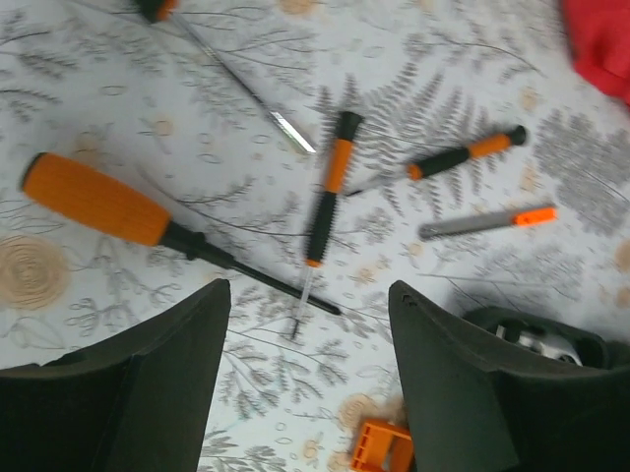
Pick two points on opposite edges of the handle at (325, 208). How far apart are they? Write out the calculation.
True size ≈ 9.5 cm
Edge pixels: (309, 266), (353, 112)
Size in pixels = √((353 - 309)² + (266 - 112)²) = 160 px
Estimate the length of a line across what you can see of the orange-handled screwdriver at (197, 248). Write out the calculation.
True size ≈ 15.3 cm
Edge pixels: (28, 169), (299, 296)
Size in pixels = √((299 - 28)² + (296 - 169)²) = 299 px
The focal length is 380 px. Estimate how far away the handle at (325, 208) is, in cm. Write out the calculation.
Distance = focal length × true size / size in pixels = 380 × 9.5 / 160 = 22.6 cm
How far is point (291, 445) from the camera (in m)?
0.26
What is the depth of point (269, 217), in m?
0.23
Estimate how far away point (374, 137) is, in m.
0.24
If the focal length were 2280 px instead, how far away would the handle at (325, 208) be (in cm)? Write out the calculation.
Distance = focal length × true size / size in pixels = 2280 × 9.5 / 160 = 135.4 cm
